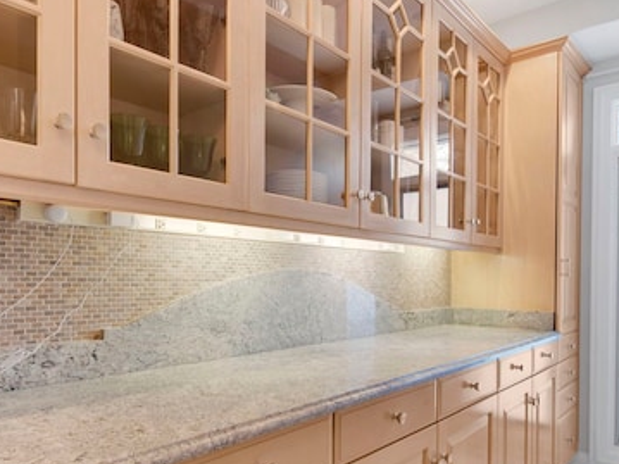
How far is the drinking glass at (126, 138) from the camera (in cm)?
107.4
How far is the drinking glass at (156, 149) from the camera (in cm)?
112.3
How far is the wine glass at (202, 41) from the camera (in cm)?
121.0
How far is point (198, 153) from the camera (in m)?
1.20
